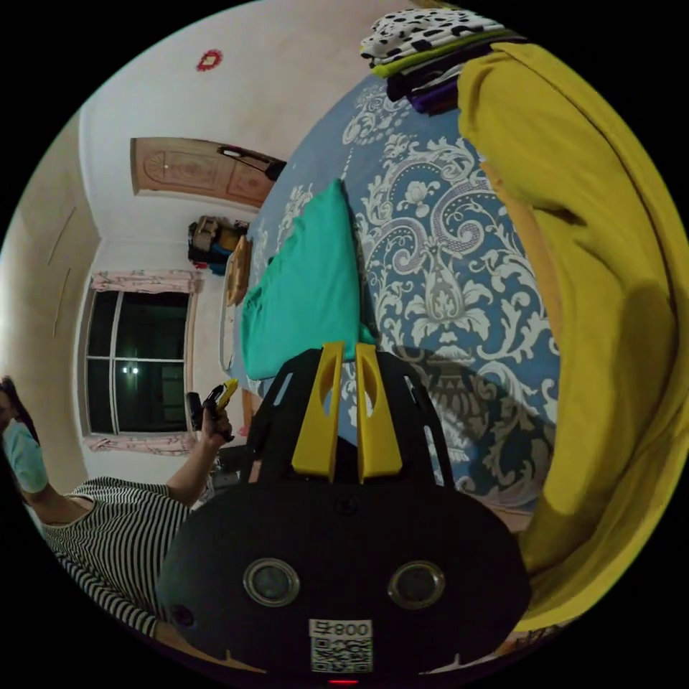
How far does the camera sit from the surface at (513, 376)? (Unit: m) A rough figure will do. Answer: 0.16m
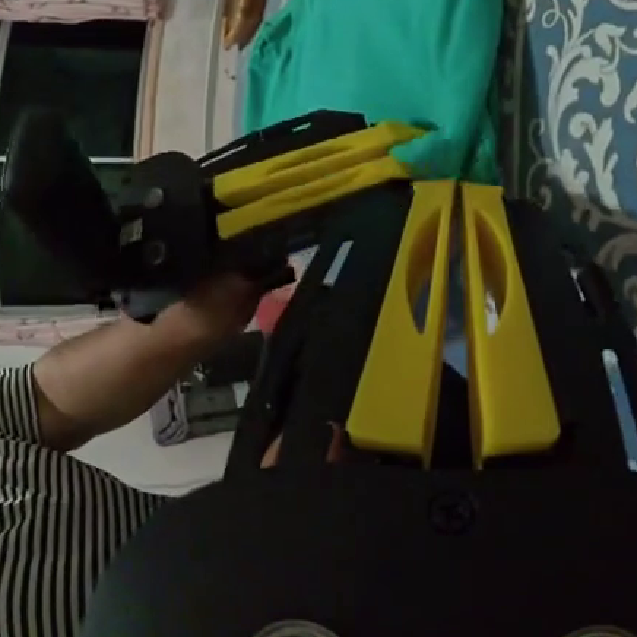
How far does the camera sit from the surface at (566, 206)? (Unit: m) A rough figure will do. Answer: 0.21m
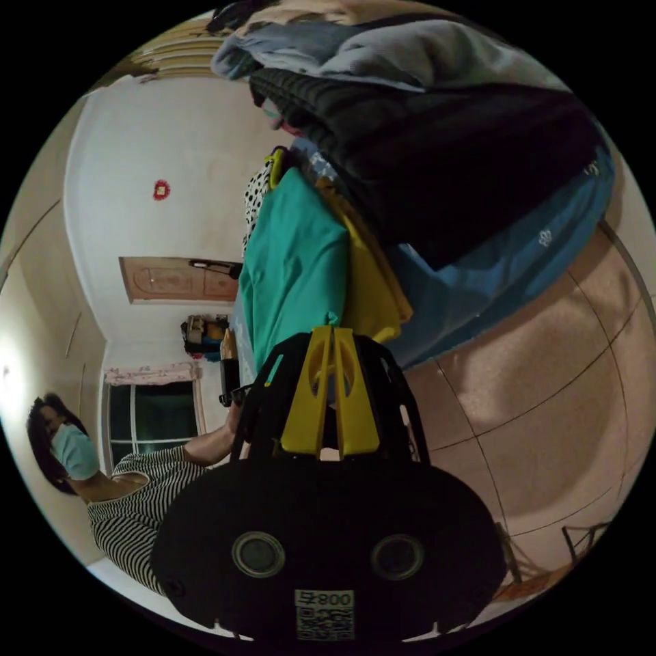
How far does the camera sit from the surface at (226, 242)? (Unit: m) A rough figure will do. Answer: 2.96m
